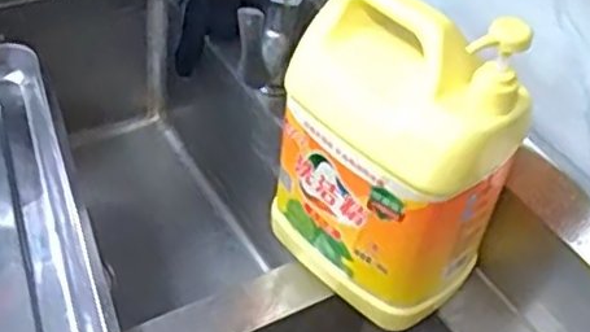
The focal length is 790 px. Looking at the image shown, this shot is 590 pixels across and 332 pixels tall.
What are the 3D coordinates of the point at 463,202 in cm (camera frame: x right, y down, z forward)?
(13.5, 2.9, 63.7)

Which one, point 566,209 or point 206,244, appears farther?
point 206,244

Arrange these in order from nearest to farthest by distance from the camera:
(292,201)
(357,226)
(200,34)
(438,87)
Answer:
1. (438,87)
2. (357,226)
3. (292,201)
4. (200,34)

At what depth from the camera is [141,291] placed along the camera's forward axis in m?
1.128

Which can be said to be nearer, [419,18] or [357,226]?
[419,18]

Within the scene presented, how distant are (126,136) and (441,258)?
0.720 metres

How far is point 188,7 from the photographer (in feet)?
3.601

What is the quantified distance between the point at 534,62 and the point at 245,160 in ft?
1.629

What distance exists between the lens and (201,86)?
3.999 ft

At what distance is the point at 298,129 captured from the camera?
0.691 metres

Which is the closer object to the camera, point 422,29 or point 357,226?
point 422,29

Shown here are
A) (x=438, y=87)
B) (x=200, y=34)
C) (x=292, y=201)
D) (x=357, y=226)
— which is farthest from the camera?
(x=200, y=34)

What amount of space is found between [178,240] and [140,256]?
0.191 feet

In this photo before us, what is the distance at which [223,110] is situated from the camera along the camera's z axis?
3.820ft

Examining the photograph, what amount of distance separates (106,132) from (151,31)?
0.194 meters

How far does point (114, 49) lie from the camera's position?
1170 millimetres

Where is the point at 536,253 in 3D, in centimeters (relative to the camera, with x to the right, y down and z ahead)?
(23.8, 8.6, 79.1)

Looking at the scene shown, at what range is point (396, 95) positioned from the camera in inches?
24.58

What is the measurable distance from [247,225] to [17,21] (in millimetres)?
427

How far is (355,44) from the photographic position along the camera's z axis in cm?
64.8

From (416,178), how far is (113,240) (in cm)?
63.4

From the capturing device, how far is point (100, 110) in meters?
1.226

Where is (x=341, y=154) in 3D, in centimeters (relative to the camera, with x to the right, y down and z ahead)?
(3.9, -0.9, 65.9)
